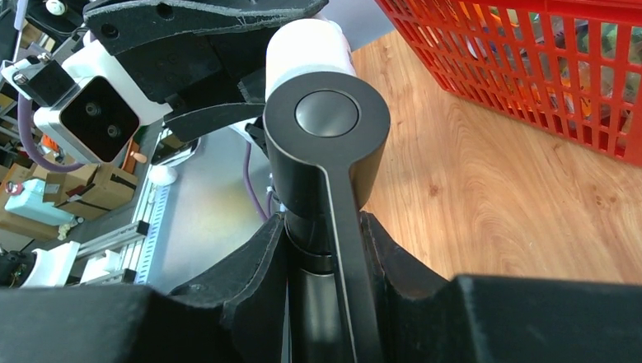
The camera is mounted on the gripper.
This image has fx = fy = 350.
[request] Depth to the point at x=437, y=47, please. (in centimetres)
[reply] Roughly 38.3 cm.
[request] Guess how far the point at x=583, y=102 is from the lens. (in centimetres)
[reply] Roughly 30.2 cm.
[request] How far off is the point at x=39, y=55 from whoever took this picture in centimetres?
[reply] Roughly 20.3 cm.
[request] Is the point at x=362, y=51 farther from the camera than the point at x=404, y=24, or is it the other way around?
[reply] The point at x=362, y=51.
